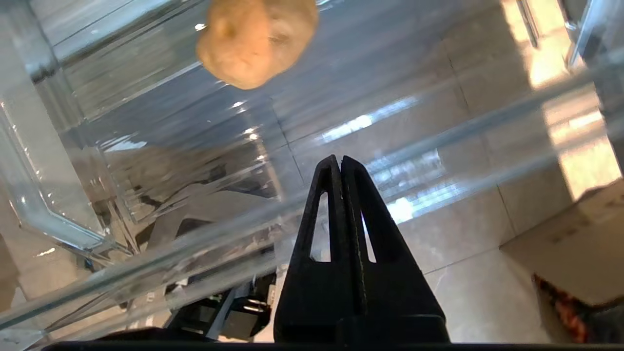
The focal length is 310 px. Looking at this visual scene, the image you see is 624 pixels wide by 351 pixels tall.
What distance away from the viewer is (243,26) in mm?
222

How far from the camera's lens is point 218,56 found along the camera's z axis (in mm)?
227

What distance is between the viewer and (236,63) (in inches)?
8.99

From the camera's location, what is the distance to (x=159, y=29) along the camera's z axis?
32.4cm

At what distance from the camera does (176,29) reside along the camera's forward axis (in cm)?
32.3

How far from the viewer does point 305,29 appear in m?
0.242

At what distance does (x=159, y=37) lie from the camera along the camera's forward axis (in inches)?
12.79

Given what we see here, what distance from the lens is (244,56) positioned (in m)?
0.227
